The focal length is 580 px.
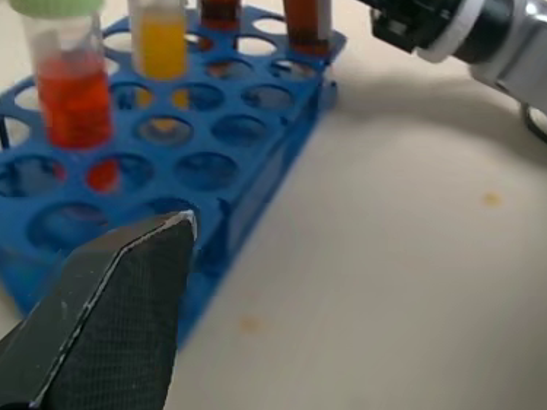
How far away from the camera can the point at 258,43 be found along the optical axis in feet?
1.291

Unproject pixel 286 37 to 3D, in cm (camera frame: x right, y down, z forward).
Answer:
(0.9, -10.5, 35.6)

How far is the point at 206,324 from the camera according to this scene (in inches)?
9.71

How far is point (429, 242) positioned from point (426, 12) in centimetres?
12.9

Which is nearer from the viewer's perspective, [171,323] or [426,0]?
[171,323]

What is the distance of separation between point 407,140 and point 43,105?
206 mm

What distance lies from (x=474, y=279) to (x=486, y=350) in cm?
4.0

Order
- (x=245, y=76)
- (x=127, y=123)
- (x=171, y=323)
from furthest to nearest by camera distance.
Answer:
(x=245, y=76) > (x=127, y=123) > (x=171, y=323)

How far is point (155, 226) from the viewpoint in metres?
0.090

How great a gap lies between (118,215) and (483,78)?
9.39 inches

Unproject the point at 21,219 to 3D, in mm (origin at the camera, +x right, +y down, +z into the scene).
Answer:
(-94, 5, 229)

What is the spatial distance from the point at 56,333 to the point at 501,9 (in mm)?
319

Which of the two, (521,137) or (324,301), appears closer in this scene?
(324,301)

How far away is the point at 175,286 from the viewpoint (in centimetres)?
9.5

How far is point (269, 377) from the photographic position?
229mm

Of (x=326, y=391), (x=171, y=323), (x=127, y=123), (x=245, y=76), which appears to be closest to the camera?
(x=171, y=323)

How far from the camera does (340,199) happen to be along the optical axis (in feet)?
1.011

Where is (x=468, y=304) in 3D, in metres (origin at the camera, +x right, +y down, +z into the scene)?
(0.090, 0.046, 0.256)

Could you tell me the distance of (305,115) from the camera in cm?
32.9

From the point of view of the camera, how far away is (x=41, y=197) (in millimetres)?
237

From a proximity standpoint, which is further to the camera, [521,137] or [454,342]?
[521,137]

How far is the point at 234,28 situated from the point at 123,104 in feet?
0.321

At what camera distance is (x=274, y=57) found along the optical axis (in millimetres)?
335
